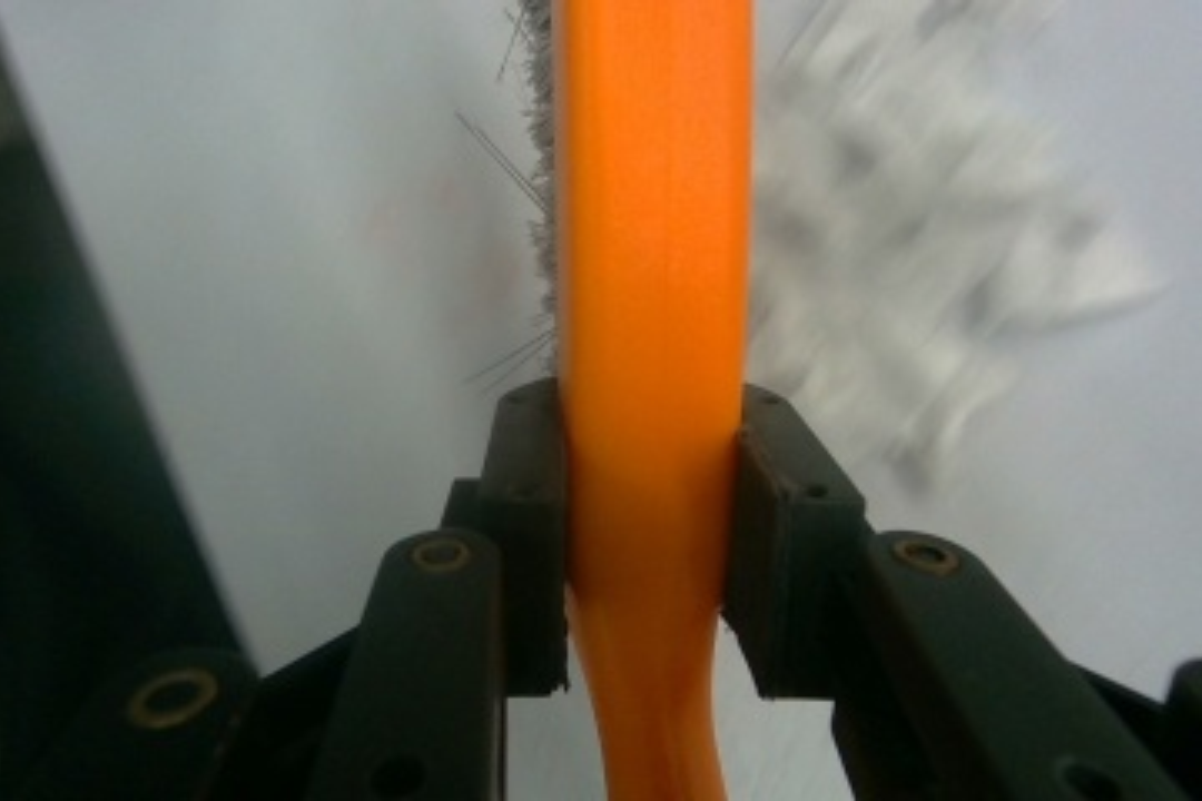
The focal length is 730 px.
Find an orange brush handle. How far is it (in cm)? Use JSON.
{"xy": [649, 55], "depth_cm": 8.0}
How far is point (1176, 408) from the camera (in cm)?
20.0
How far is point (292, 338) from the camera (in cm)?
21.3
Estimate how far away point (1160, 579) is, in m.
0.19
